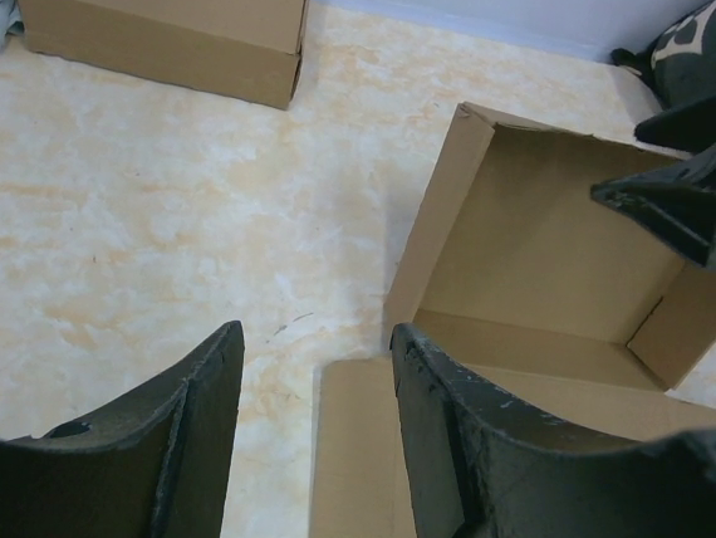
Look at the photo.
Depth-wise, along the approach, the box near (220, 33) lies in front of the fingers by 15 inches.
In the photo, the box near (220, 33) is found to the left of the gripper.
